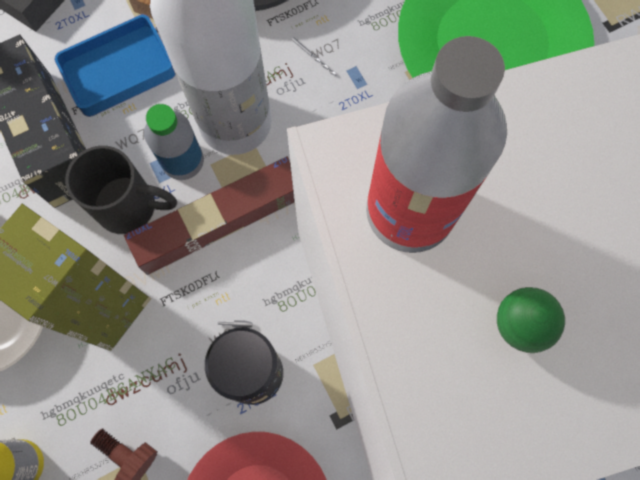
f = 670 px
From the camera, how far is the box @ [63, 283] (cm)?
Answer: Estimated at 53.5 cm.
From the camera, how far is the bottle @ [437, 146] (cm)?
Answer: Estimated at 32.1 cm.
From the camera, how far is the mug @ [107, 184] (cm)?
Answer: Estimated at 77.5 cm.
From the camera, how far is the point at [273, 178] (cm)?
Answer: Estimated at 73.8 cm.
From the camera, how far is the point at [237, 28] (cm)?
Answer: Estimated at 56.7 cm.
